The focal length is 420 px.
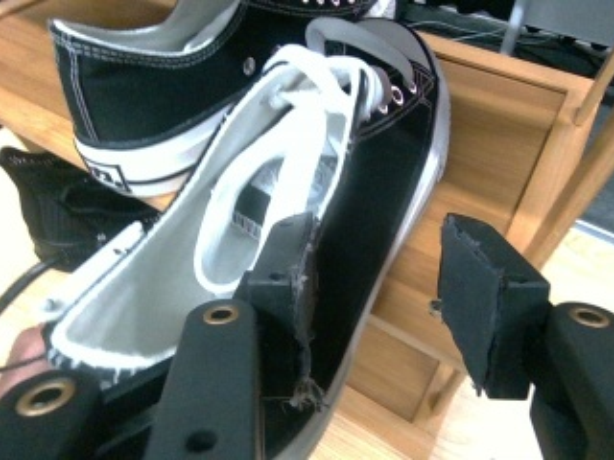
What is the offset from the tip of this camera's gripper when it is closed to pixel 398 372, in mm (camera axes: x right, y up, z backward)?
(58, -109, -226)

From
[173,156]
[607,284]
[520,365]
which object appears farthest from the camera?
[607,284]

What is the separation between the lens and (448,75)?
28.2 centimetres

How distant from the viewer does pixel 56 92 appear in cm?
29.3

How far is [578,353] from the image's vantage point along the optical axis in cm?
6.0

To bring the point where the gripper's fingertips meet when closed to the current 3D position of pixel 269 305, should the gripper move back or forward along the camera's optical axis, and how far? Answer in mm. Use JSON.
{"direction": "back", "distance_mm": 35}

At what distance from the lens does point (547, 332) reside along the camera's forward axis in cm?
7.0

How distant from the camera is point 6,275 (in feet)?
1.41

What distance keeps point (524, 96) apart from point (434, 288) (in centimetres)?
16.6

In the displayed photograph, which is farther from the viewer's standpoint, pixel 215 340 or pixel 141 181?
pixel 141 181

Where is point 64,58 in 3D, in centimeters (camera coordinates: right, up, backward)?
(-9.7, 6.9, -17.4)

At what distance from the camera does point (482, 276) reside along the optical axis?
79mm

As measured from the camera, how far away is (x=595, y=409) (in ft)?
0.17

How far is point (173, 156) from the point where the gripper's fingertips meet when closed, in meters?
0.13

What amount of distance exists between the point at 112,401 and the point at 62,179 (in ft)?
1.11

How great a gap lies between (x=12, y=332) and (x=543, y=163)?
0.45 meters

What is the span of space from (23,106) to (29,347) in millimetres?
158

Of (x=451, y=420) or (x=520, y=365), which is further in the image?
(x=451, y=420)

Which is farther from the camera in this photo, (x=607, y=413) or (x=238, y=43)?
(x=238, y=43)

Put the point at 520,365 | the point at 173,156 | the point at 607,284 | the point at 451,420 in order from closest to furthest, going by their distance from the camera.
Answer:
the point at 520,365 → the point at 173,156 → the point at 451,420 → the point at 607,284

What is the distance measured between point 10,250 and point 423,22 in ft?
6.40

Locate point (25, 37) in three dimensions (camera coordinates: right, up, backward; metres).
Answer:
(-0.220, 0.152, -0.342)

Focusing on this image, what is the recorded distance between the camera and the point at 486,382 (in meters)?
0.08

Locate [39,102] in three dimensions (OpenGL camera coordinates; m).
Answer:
(-0.176, 0.084, -0.286)

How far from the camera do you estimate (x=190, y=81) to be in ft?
0.65

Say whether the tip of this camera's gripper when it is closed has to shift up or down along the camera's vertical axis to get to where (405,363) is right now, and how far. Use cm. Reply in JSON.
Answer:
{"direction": "down", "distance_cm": 10.3}

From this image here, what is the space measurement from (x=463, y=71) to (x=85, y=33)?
230 mm
